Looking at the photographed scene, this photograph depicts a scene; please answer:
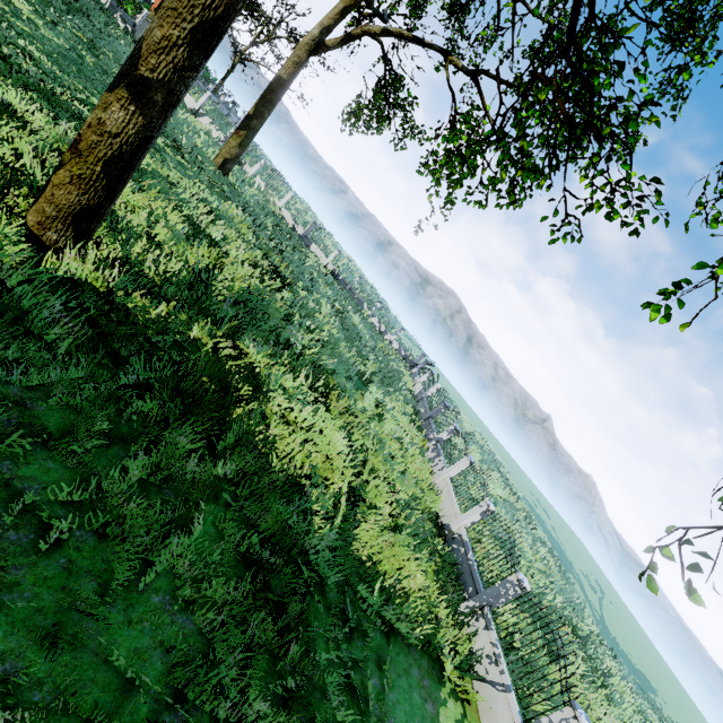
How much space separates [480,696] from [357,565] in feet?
14.5

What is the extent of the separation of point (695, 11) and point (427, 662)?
2552 cm

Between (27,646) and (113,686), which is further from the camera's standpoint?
(113,686)

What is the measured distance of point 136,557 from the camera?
186 inches

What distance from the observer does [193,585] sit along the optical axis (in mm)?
4926

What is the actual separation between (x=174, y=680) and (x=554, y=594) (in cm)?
2498

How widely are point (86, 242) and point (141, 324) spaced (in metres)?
1.85

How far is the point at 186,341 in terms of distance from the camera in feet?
28.7

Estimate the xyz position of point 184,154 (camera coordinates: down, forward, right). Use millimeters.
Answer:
(-11128, 19406, -9491)

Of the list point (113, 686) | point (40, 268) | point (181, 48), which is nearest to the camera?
point (113, 686)

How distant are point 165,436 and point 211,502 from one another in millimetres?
1389

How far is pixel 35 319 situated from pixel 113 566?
159 inches

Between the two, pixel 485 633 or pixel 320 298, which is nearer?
pixel 485 633

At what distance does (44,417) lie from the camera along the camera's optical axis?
4938mm

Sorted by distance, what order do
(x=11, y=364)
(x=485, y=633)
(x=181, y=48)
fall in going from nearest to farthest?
(x=11, y=364), (x=181, y=48), (x=485, y=633)

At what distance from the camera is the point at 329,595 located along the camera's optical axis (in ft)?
23.2

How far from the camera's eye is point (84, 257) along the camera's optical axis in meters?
7.43

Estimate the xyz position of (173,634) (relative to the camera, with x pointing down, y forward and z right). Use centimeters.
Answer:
(340, 450, -234)

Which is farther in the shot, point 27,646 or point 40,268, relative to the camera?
point 40,268

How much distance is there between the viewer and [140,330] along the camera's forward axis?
766cm

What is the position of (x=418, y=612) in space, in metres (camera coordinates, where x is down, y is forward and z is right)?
(5.81, 8.36, 1.32)

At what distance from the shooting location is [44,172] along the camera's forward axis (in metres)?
7.93

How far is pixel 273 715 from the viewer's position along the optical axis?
4805 mm
